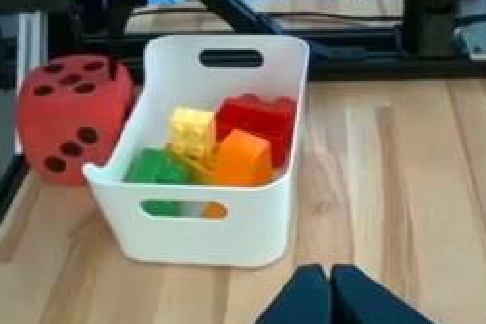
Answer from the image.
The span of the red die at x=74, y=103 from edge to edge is 79 mm.
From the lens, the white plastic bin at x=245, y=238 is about 418 mm away.
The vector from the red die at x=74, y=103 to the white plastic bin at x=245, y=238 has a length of 169 mm.
